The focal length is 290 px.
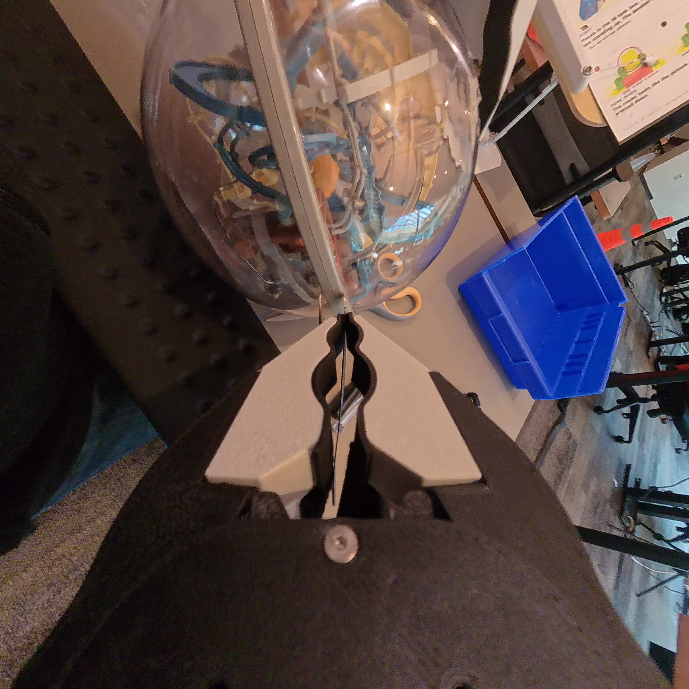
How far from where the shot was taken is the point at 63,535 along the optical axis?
0.69 m

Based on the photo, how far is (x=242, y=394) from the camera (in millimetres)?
85

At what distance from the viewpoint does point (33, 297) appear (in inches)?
5.51

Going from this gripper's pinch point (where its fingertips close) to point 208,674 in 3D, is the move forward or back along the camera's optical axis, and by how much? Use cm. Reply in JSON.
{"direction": "back", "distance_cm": 11.5}

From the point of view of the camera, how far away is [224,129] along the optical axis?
0.390ft

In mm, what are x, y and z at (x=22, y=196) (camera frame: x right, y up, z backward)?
(-194, 89, -174)

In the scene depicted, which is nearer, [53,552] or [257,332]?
[257,332]

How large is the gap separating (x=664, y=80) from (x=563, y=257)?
0.25 metres

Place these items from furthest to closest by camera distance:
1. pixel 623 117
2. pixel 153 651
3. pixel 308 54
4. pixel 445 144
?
pixel 623 117 → pixel 445 144 → pixel 308 54 → pixel 153 651

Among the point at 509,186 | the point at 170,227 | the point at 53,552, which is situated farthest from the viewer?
the point at 53,552

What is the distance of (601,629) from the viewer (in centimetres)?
4.4

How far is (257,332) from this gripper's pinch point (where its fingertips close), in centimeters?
10.8

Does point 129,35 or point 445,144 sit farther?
point 129,35

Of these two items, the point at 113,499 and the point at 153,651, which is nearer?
the point at 153,651

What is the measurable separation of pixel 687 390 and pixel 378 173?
2.98 m

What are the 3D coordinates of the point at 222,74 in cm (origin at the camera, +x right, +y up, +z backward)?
(-4.7, 10.4, -11.1)

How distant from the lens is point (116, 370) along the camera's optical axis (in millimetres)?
184

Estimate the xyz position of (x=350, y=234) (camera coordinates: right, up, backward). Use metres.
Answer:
(0.003, 0.051, -0.133)

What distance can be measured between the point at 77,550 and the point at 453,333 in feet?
3.23

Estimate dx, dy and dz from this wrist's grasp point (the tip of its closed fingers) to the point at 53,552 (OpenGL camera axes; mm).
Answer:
(-677, -498, -519)

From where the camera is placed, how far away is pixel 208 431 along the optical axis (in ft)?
0.24

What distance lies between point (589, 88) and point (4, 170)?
2.128 ft

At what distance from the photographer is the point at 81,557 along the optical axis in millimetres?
693

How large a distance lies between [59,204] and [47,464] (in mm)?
212

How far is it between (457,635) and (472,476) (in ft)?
0.10

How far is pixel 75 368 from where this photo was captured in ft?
0.81

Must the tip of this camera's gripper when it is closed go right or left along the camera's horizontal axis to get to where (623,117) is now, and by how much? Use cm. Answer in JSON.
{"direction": "right", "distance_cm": 39.2}
